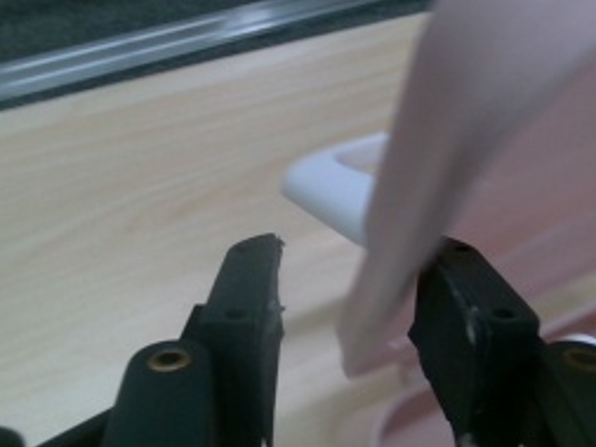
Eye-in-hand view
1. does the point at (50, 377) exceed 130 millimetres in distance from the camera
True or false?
true
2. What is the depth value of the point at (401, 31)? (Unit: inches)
Depth: 16.5 inches.
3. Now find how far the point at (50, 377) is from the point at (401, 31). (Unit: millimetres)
They're about 358 millimetres apart.
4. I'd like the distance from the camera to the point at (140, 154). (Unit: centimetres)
About 35.4 centimetres from the camera.
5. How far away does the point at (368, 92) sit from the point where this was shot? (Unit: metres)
Depth: 0.393 metres.
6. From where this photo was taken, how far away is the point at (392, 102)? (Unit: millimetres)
Depth: 392 millimetres.
